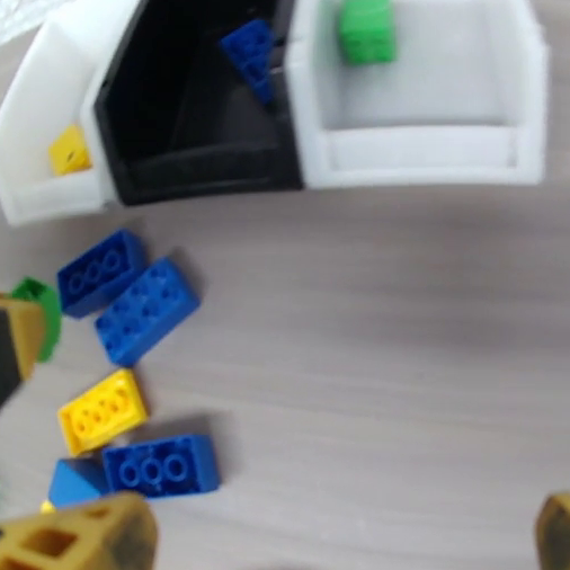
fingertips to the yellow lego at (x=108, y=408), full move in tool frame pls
left by 146 mm / down by 88 mm / forward by 130 mm
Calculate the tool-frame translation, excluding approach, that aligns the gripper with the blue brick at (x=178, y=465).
left by 94 mm / down by 100 mm
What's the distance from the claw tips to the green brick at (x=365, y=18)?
273 mm
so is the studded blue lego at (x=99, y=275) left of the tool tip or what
yes
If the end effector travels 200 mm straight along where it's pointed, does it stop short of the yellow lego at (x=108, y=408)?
no
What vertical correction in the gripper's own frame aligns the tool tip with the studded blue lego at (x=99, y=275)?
down by 24 mm
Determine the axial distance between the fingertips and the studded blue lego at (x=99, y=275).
177 mm
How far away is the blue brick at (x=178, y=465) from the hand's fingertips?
171 mm
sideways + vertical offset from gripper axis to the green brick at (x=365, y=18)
right by 6 mm / up by 119 mm
